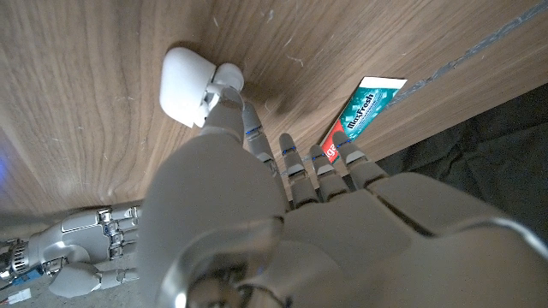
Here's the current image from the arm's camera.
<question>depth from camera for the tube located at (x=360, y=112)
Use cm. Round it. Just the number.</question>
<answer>23</answer>
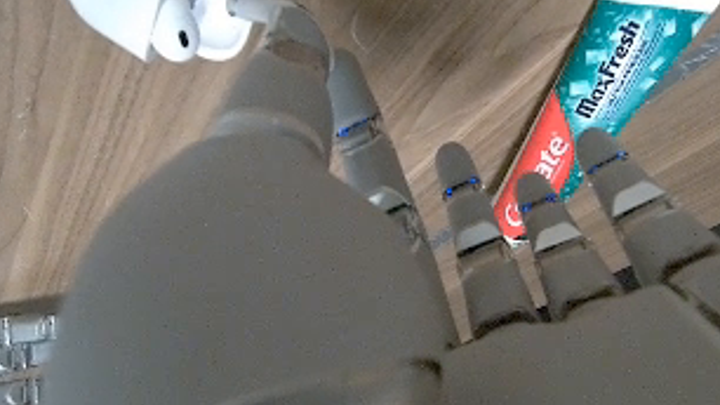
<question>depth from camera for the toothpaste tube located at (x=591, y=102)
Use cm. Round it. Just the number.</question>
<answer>24</answer>
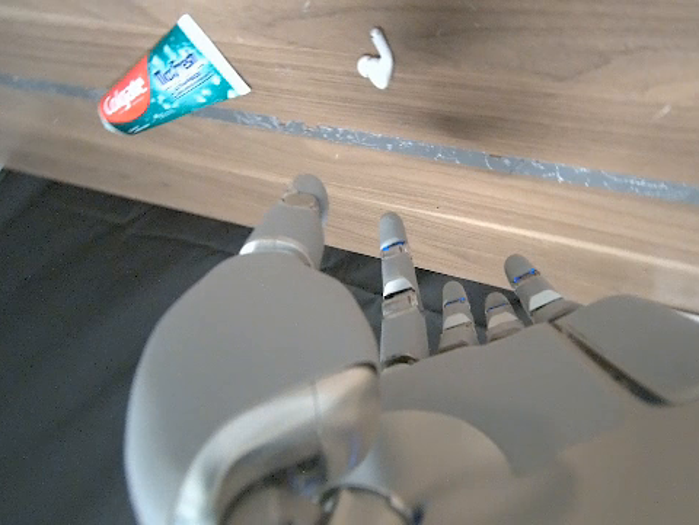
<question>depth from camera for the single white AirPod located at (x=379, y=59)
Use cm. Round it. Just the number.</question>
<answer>22</answer>
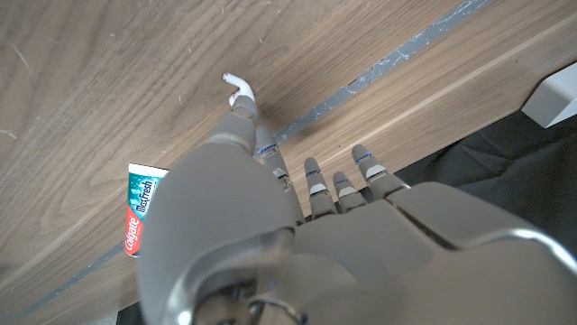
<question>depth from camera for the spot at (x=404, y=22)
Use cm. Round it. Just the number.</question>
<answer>17</answer>
